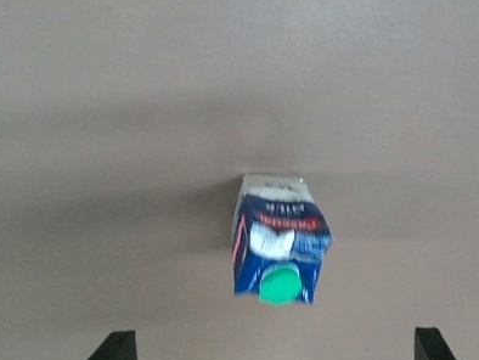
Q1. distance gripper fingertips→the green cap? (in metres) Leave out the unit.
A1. 0.208

